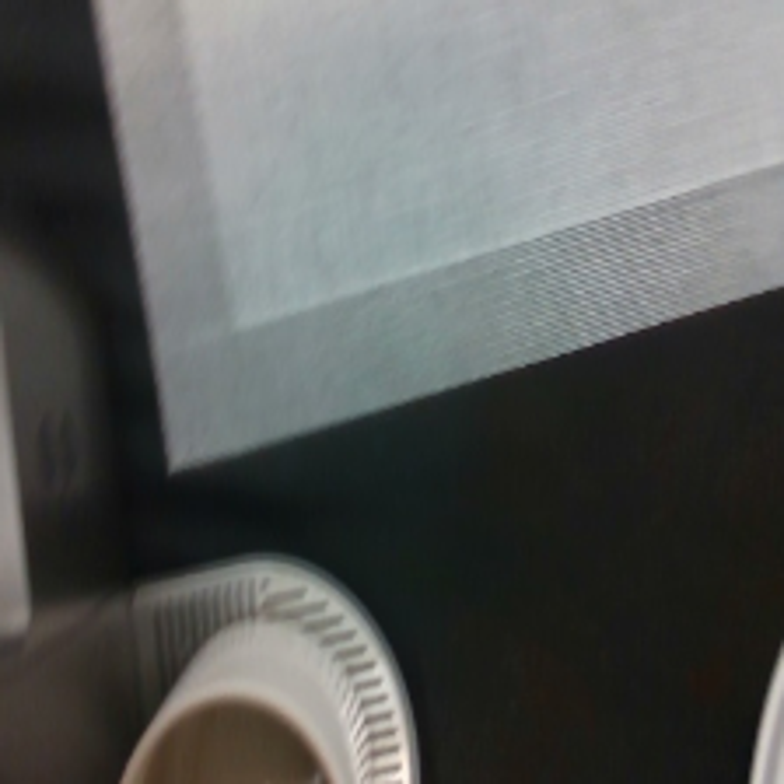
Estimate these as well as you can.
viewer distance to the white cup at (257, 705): 0.326 meters
